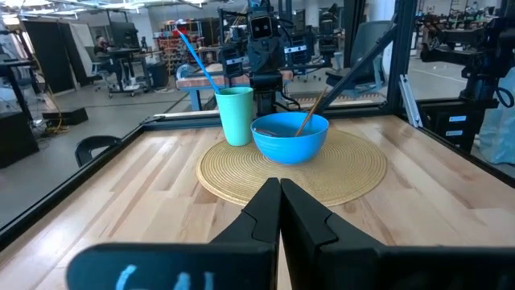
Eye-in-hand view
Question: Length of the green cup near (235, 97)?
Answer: 13.6 centimeters

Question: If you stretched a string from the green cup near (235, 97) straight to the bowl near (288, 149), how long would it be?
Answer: 17.3 centimeters

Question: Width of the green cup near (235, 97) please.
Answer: 6.8 centimeters

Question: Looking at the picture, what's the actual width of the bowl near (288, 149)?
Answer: 13.4 centimeters

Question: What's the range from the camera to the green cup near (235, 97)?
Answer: 55.4 centimeters

